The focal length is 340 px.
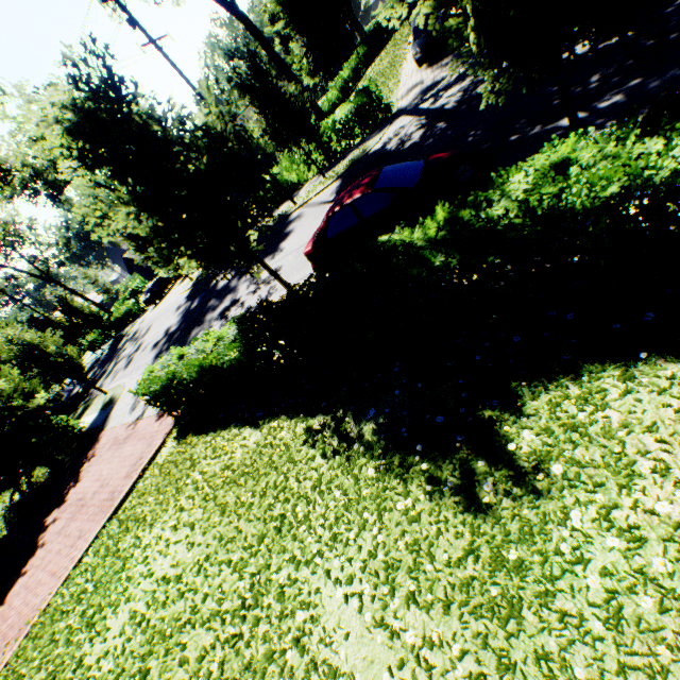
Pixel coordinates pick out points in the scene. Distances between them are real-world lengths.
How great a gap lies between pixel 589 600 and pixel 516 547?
60cm

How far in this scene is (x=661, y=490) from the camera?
106 inches

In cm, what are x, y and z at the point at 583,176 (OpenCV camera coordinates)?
(238, -159, 332)

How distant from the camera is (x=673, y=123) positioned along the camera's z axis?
3193mm

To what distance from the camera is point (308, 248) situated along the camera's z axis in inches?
373

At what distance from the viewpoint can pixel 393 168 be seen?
8.30m

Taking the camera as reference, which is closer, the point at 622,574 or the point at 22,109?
the point at 622,574

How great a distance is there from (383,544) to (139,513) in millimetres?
7046

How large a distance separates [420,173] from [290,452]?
21.6 feet

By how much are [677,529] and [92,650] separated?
827 cm

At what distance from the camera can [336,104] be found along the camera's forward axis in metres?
32.1

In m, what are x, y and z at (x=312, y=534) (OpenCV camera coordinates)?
(-0.36, 2.59, 4.52)

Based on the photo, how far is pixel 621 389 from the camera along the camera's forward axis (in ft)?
11.2

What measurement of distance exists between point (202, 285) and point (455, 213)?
22958mm

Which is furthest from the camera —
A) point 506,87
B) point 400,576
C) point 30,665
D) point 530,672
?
point 30,665

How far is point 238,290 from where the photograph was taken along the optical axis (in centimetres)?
1664

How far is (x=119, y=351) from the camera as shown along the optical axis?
3156 cm

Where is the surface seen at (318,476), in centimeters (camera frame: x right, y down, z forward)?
(-33, 209, 521)

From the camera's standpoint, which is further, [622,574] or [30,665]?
[30,665]

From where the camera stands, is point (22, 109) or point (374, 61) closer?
point (22, 109)

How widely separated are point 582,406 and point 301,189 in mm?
21183

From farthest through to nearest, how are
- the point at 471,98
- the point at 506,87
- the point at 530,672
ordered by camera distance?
the point at 471,98, the point at 506,87, the point at 530,672

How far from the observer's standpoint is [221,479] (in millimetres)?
6832
